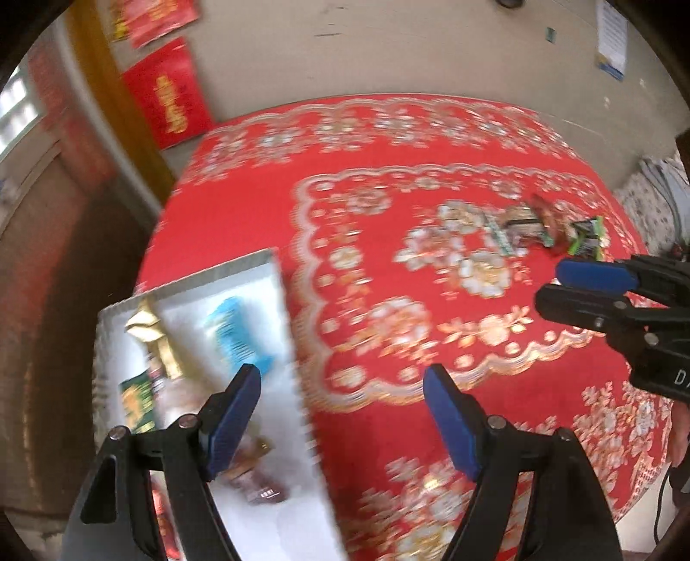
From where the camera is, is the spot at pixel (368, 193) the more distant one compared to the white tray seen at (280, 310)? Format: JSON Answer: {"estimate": true}
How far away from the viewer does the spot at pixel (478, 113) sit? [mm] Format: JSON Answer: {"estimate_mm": 405}
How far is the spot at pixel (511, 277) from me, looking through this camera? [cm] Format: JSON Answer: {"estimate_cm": 23.0}
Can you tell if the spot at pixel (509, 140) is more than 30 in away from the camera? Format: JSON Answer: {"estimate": false}
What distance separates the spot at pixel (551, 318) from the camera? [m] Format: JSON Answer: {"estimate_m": 0.101}
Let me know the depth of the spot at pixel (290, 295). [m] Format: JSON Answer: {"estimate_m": 0.240}
